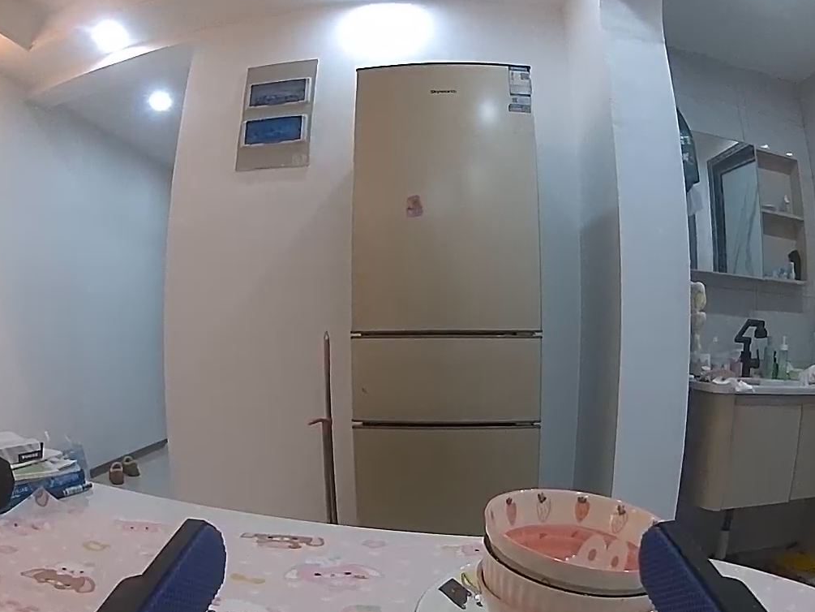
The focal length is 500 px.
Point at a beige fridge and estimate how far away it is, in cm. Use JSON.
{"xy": [444, 155], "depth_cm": 130.7}
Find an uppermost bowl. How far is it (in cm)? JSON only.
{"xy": [571, 540], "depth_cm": 32.6}
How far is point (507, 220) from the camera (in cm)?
131.5
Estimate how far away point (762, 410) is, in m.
1.383
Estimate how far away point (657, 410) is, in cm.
141.6
